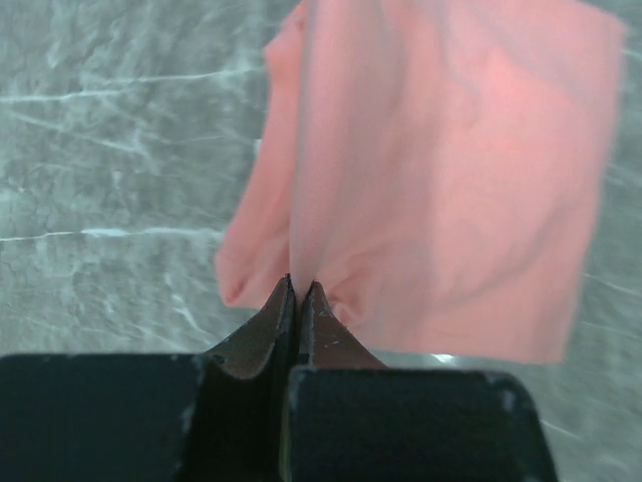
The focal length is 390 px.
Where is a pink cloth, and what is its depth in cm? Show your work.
Pixel: (426, 178)
Endpoints: (266, 126), (599, 203)
Apparent size = sqrt((599 - 266)^2 + (203 - 126)^2) = 342 px
Actual size ≈ 23.4 cm
Depth = focal length * actual size / apparent size = 390 * 23.4 / 342 = 26.7 cm
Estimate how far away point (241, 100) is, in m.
0.273
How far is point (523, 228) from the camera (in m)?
0.257
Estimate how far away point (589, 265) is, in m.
0.266
